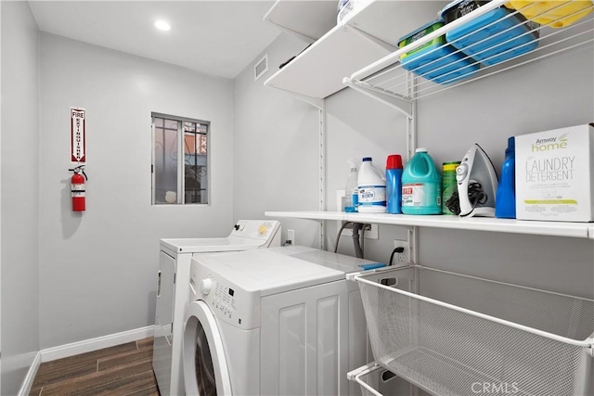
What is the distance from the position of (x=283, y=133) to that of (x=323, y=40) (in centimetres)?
115

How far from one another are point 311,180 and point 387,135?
2.24ft

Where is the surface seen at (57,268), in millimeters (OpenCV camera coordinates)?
(-1961, 577, 2379)

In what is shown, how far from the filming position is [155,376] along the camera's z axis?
211cm

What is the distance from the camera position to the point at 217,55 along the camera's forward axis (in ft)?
8.86

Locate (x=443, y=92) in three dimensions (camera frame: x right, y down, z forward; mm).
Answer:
(627, -454, 1249)

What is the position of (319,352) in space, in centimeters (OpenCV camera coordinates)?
(9, 58, 110)

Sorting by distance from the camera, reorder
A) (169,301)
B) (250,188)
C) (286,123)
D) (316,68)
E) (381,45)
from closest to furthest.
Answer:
(381,45)
(316,68)
(169,301)
(286,123)
(250,188)

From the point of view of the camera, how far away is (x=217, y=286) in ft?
3.84

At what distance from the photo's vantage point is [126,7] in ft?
6.69

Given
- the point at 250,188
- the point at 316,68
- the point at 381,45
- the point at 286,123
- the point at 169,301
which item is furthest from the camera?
the point at 250,188

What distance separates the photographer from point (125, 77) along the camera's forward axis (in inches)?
105

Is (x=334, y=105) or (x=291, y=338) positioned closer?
(x=291, y=338)

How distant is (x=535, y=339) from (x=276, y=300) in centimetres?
71

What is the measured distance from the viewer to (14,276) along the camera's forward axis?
1.69 m

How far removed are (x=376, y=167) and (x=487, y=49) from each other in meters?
0.61

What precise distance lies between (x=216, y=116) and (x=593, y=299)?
10.2 ft

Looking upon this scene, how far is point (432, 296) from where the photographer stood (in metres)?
1.26

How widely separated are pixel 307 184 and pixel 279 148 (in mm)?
491

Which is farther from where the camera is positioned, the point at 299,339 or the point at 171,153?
the point at 171,153

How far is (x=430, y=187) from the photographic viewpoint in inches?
44.0

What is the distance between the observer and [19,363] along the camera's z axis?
1796mm
